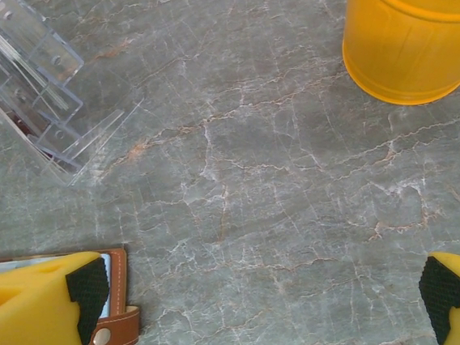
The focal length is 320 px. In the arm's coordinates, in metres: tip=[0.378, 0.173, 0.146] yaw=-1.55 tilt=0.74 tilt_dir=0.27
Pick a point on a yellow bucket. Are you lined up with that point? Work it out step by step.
Yellow bucket: at (406, 45)
Going straight down, the gripper lands at: (305, 246)
Gap right in the picture ≈ 0.062 m
Gap up in the picture ≈ 0.103 m
Picture right, in the arm's axes = (cos(yaw), sin(yaw)) = (cos(-1.55), sin(-1.55)) = (0.021, -1.000)
Picture up, in the arm's axes = (-sin(yaw), cos(yaw)) = (1.000, 0.021)
Move = gap right · picture right + gap up · picture up = 0.062 · (0.021, -1.000) + 0.103 · (1.000, 0.021) = (0.104, -0.060) m
Goal = tip + move = (0.378, 0.173) + (0.104, -0.060) = (0.482, 0.113) m
Distance to move = √(0.104² + (-0.060)²) = 0.120 m
Lined up (within 0.02 m)? 0.120 ≥ 0.02, so no
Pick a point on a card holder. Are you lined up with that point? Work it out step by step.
Card holder: at (121, 313)
Going straight down, the gripper lands at: (305, 246)
Gap right in the picture ≈ -0.131 m
Gap up in the picture ≈ -0.046 m
Picture right, in the arm's axes = (cos(yaw), sin(yaw)) = (cos(-1.55), sin(-1.55)) = (0.021, -1.000)
Picture up, in the arm's axes = (-sin(yaw), cos(yaw)) = (1.000, 0.021)
Move = gap right · picture right + gap up · picture up = -0.131 · (0.021, -1.000) + (-0.046) · (1.000, 0.021) = (-0.049, 0.130) m
Goal = tip + move = (0.378, 0.173) + (-0.049, 0.130) = (0.329, 0.303) m
Distance to move = √((-0.049)² + 0.130²) = 0.139 m
Lined up (within 0.02 m)? 0.139 ≥ 0.02, so no
